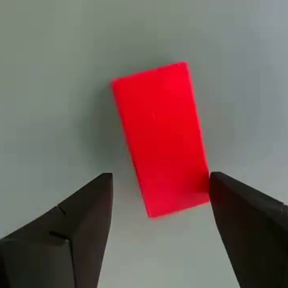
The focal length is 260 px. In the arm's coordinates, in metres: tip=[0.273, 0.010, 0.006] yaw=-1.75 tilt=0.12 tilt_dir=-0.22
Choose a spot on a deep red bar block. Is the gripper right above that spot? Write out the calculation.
Deep red bar block: at (161, 136)
Spot straight below the gripper: (168, 185)
Gap right in the picture ≈ -0.004 m
Gap up in the picture ≈ 0.021 m
Picture right, in the arm's axes = (cos(yaw), sin(yaw)) = (cos(-1.75), sin(-1.75)) = (-0.178, -0.984)
Picture up, in the arm's axes = (-sin(yaw), cos(yaw)) = (0.984, -0.178)
Move = gap right · picture right + gap up · picture up = -0.004 · (-0.178, -0.984) + 0.021 · (0.984, -0.178) = (0.021, 0.000) m
New position = tip + move = (0.273, 0.010) + (0.021, 0.000) = (0.294, 0.010) m
Length of the move = √(0.021² + 0.000²) = 0.021 m
Lined up (within 0.02 m)? 0.021 ≥ 0.02, so no
